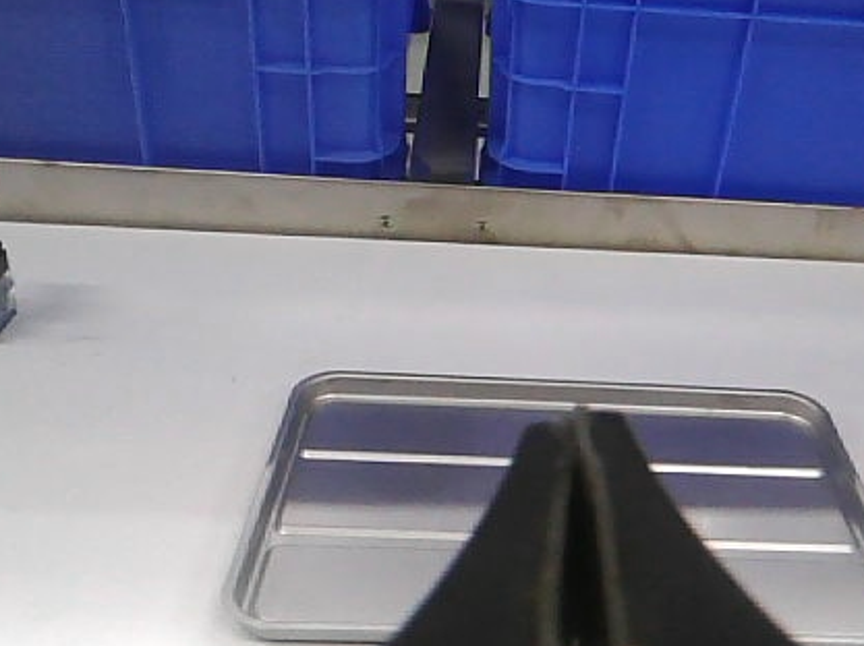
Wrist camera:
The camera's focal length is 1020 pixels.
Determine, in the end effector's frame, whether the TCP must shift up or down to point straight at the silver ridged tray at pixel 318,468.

Down

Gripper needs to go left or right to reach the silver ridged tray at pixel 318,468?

Left

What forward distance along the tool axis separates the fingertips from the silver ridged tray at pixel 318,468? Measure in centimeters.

25 cm

